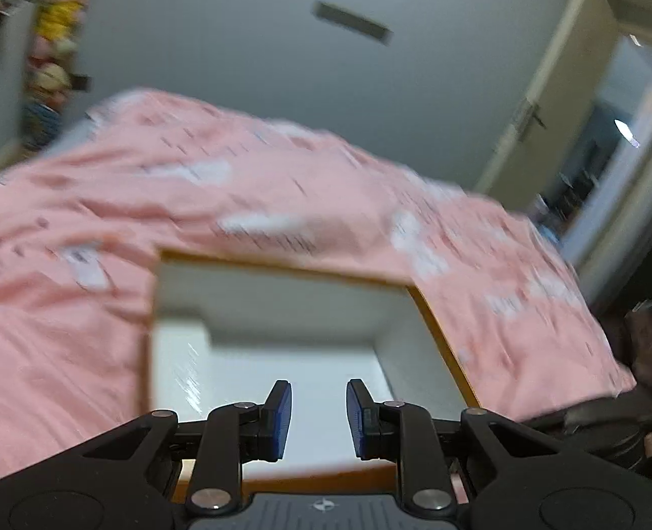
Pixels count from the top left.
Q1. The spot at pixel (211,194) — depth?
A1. 574 mm

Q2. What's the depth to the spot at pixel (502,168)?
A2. 1956 mm

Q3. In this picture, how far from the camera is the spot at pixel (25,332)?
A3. 233 mm

